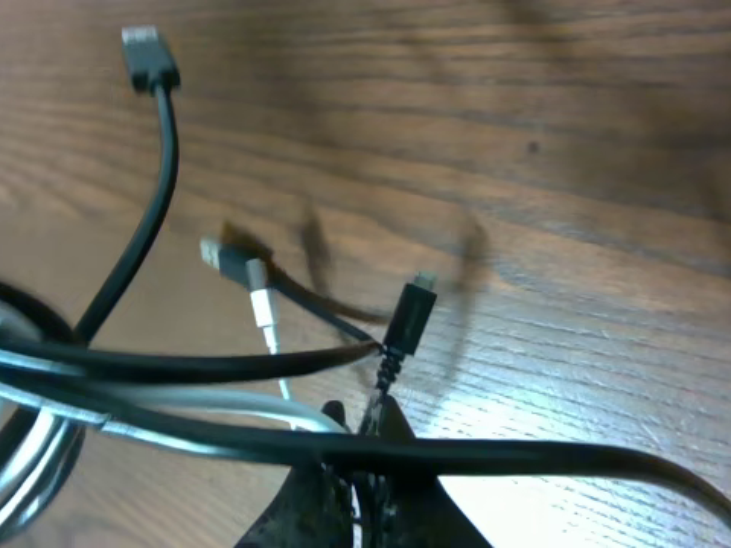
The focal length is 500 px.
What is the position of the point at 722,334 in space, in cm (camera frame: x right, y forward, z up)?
(10.2, 14.4, -1.7)

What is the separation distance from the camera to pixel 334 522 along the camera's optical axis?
2.49 inches

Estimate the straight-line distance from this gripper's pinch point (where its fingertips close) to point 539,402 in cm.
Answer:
9.8

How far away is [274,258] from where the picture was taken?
22.3 centimetres

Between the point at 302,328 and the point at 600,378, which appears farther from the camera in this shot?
the point at 302,328

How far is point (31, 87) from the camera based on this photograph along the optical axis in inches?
12.57

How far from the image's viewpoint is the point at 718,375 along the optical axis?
0.476ft

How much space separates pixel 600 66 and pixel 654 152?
0.032 metres

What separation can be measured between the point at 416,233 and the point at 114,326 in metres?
0.198

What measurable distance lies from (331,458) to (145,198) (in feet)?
0.766

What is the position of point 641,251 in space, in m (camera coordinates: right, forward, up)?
(0.084, 0.153, 0.007)

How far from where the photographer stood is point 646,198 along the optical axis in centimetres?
15.2

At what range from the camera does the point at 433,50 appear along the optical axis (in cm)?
18.2

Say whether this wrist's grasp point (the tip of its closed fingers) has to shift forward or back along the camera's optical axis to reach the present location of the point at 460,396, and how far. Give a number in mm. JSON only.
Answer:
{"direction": "forward", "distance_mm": 89}

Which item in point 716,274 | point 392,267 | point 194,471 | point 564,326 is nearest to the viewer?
point 716,274

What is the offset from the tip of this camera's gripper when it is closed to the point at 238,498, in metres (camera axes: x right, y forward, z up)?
(-0.060, 0.148, -0.077)

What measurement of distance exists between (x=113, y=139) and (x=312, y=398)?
190mm

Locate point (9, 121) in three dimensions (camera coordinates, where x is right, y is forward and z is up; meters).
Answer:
(-0.250, 0.335, 0.108)

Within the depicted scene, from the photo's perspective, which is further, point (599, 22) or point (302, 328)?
point (302, 328)

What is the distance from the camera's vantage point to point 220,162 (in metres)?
0.237

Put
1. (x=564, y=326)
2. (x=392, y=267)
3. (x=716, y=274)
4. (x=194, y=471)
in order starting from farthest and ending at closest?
(x=194, y=471), (x=392, y=267), (x=564, y=326), (x=716, y=274)

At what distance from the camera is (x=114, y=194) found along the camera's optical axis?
279mm

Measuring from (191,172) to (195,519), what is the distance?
0.600ft

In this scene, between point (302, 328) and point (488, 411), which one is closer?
point (488, 411)

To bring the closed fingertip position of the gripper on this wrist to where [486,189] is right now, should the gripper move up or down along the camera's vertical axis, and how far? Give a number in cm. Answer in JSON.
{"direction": "up", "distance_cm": 6.4}

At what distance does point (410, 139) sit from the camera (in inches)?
7.42

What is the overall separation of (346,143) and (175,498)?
21.1 centimetres
